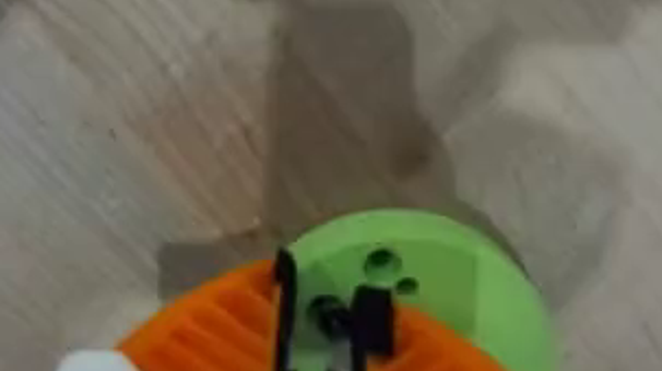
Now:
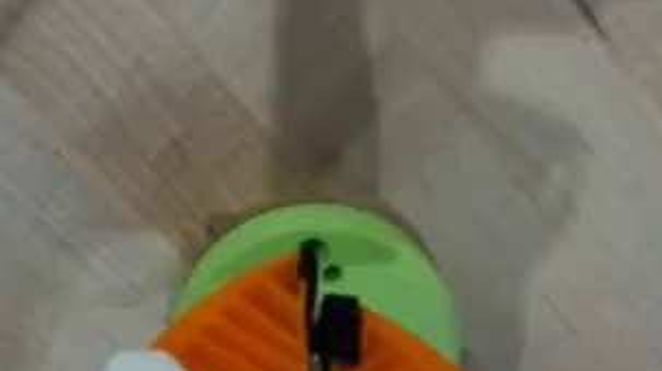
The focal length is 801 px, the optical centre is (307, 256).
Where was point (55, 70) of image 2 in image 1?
[116, 41]
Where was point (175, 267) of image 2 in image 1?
hidden
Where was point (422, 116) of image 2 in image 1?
[526, 115]
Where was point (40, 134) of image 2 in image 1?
[93, 112]
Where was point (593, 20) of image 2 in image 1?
out of view
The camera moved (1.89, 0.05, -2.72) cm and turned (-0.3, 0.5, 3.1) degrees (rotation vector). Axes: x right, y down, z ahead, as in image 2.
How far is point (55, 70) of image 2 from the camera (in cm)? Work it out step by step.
Match in image 1: (116, 41)
Lens distortion: small
Without the rotation = (116, 41) rotated by (0.3, -0.5, -3.1) degrees = (97, 47)
Parallax in x = 97 − 55 = 42 px
Pixels from centre = 97 − 307 = -210 px
Depth = (focal length × move right − pixels from centre × move ahead) / parallax = (801 × 1.89 − (-210) × (-2.72)) / 42 = (1513.89 − 571.2) / 42 = 942.69 / 42 = 22.4 cm
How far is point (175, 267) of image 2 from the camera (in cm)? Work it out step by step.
Match in image 1: hidden, so can't triangulate
Estimated depth ≈ 24.9 cm
